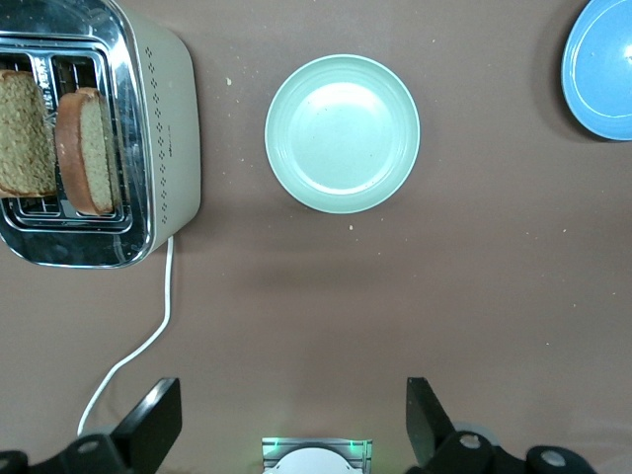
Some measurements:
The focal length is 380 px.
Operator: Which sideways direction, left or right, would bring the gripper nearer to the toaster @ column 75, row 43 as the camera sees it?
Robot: left
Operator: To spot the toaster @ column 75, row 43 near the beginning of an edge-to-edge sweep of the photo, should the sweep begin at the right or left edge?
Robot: left
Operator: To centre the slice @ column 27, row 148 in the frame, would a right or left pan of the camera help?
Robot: left
